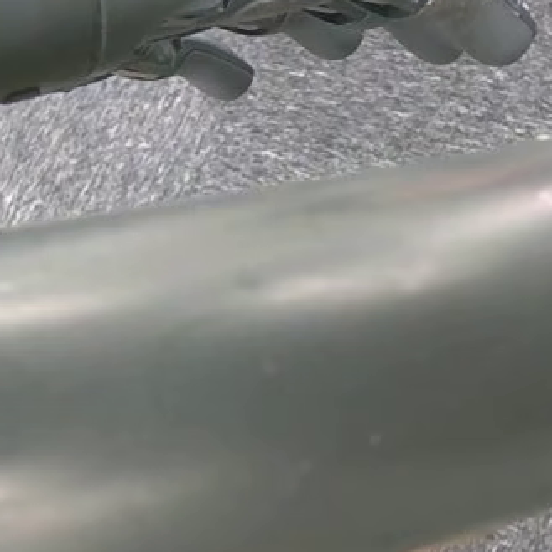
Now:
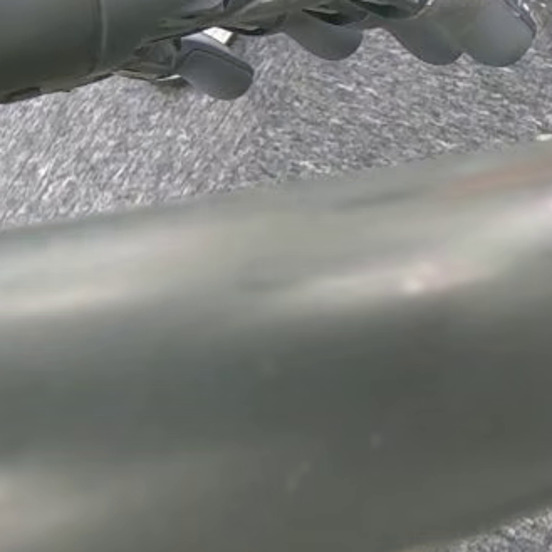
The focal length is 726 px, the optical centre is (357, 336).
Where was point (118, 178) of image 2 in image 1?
[84, 194]
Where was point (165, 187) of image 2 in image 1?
[132, 195]
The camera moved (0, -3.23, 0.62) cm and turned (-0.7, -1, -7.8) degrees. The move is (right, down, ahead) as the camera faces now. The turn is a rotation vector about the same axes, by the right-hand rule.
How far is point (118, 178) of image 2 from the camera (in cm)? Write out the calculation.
Same point in image 1: (84, 194)
Lens distortion: small
Without the rotation = (84, 194) rotated by (0.7, 1, 7.8) degrees = (120, 151)
Parallax in y = 151 - 178 = -27 px
Pixels from centre = 151 - 336 = -185 px
Depth = (focal length * move down - pixels from centre * move ahead) / parallax = (726 * (-3.23) - (-185) * 0.62) / (-27) = (-2344.98 - (-114.7)) / (-27) = -2230.28 / (-27) = 82.6 cm
